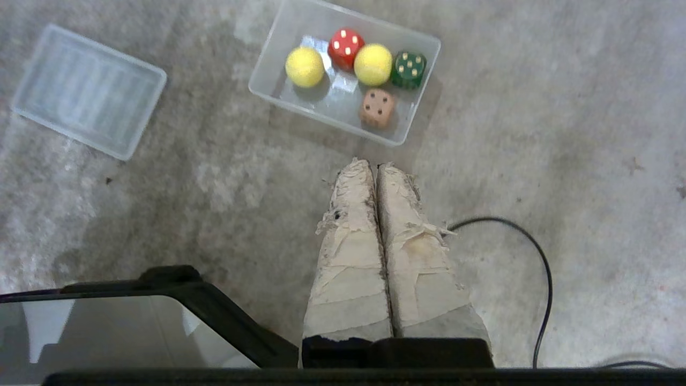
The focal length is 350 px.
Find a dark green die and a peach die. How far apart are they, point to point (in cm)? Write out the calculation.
Dark green die: at (408, 70), depth ≈ 55.0 cm
Peach die: at (378, 108), depth ≈ 55.0 cm
Offset in the image plane ≈ 7.9 cm
Depth offset = 55.0 - 55.0 = 0.0 cm
Distance = √(offset in the image plane² + depth offset²) = √(7.9² + 0.0²) = 7.9 cm
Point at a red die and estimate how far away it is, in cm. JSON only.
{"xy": [346, 48], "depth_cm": 56.1}
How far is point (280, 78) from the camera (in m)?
0.622
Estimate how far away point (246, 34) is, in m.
0.633
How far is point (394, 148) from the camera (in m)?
0.597
